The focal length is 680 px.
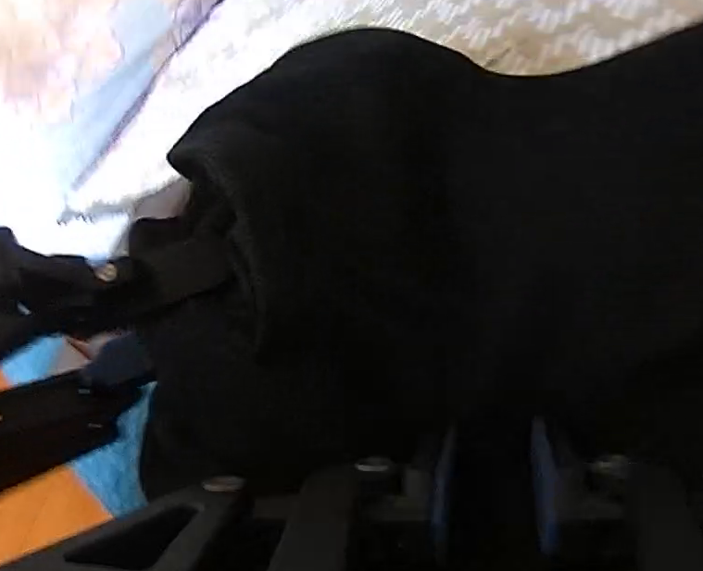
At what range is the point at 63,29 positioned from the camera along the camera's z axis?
0.683 m

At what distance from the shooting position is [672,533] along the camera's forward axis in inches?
2.79

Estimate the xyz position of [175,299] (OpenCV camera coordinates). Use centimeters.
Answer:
(-4.5, 0.4, 17.2)

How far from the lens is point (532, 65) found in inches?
9.97

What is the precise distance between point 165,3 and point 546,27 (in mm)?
604

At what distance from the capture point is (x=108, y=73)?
701mm

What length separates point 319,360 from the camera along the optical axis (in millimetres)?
157

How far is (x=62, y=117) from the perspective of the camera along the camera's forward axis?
678 mm

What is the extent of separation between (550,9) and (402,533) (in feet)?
0.806

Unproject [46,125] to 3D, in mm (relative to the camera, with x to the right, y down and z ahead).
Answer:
(-329, -163, 672)

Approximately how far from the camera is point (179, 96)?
0.562 meters

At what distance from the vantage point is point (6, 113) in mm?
657

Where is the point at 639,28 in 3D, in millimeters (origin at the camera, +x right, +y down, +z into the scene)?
(101, -94, 222)

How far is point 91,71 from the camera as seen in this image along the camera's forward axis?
693 millimetres
